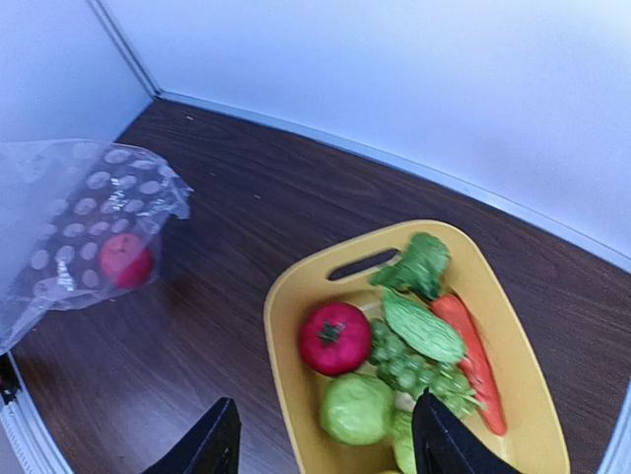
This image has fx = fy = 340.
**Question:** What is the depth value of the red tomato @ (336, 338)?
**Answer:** 323 millimeters

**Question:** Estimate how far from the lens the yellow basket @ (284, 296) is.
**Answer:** 318 millimeters

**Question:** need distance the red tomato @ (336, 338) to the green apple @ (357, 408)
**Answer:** 74 millimeters

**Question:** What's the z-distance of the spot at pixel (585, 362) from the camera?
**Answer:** 303 millimeters

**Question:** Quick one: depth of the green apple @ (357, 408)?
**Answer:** 276 millimeters

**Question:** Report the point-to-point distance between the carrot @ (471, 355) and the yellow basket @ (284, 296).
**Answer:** 204 millimeters

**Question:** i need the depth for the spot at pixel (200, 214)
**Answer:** 523 millimeters

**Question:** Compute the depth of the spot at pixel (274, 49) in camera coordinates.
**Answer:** 458 millimeters

